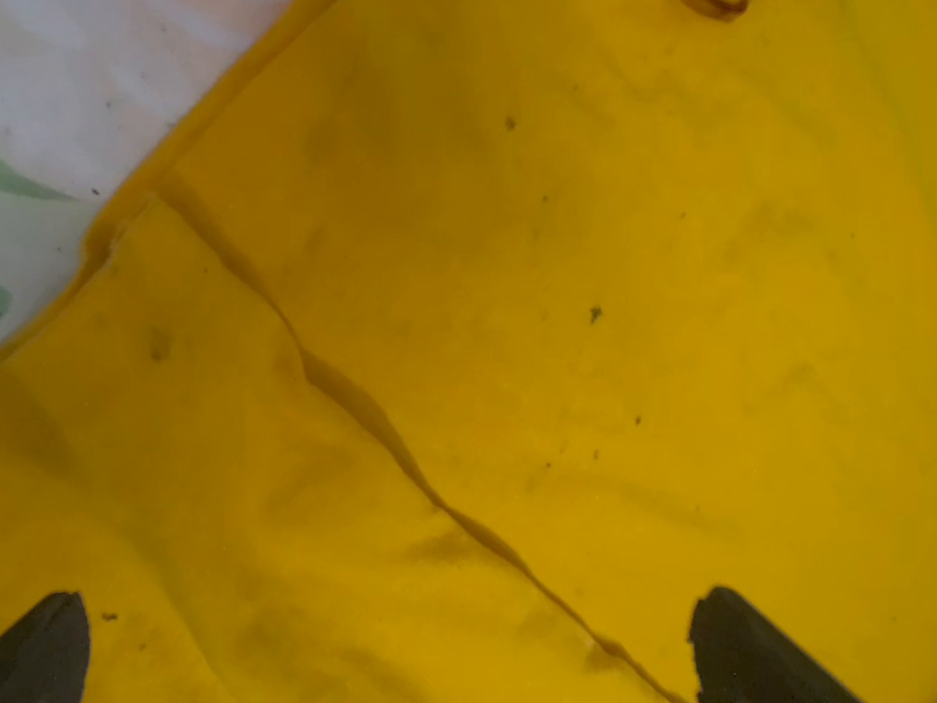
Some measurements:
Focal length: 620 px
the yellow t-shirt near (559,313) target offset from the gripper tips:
0.046 m to the right, then 0.005 m up, then 0.082 m forward
